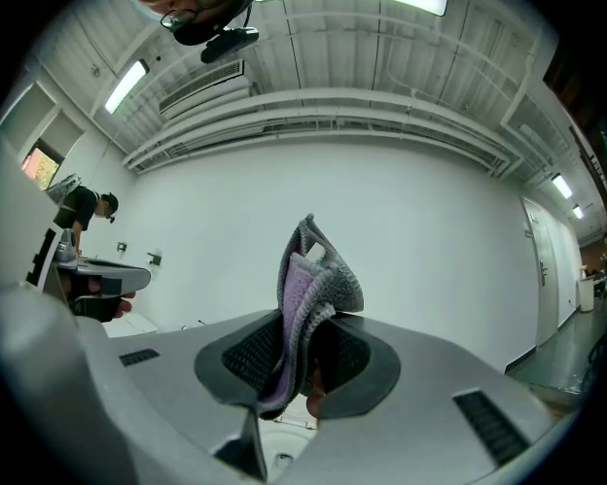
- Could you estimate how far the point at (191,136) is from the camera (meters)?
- The camera is 1.241 meters from the point at (191,136).
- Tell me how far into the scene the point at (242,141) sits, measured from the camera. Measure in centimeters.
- Around 135.9 centimeters.
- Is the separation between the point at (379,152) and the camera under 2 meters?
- yes
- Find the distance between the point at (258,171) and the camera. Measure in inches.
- Roughly 50.9 inches.
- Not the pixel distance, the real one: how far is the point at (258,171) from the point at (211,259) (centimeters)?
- Close to 90.9 centimeters.
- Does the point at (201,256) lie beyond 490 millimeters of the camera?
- yes
